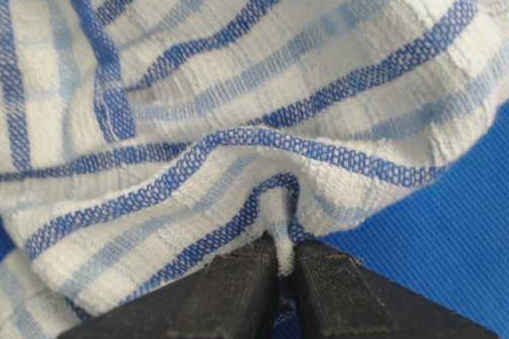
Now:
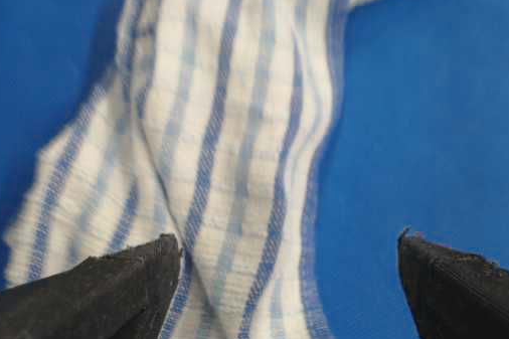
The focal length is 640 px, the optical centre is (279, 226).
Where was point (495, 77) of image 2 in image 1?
out of view
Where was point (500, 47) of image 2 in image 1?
out of view
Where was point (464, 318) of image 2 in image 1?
on the gripper
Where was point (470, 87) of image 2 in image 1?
out of view
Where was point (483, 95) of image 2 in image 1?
out of view
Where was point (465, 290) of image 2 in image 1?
on the gripper
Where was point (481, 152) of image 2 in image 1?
out of view
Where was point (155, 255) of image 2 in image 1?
on the gripper
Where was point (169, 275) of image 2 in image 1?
on the gripper
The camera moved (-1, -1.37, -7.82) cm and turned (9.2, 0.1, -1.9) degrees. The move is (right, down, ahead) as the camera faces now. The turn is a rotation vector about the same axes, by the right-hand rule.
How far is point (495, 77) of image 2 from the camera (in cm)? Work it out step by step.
Match in image 1: out of view, so can't triangulate
Estimated depth ≈ 27.1 cm
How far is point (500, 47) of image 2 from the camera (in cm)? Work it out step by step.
Match in image 1: out of view, so can't triangulate
Estimated depth ≈ 27.5 cm
